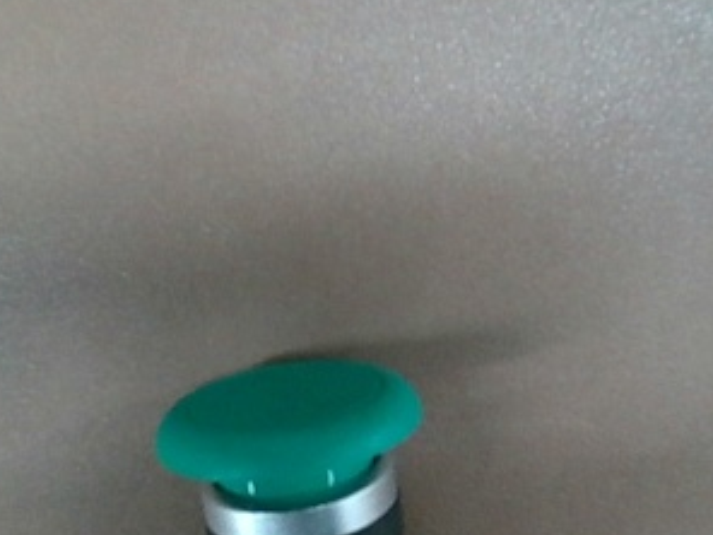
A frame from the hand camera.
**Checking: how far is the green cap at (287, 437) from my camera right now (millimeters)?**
About 125 millimeters.

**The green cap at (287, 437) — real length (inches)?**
About 1.4 inches.

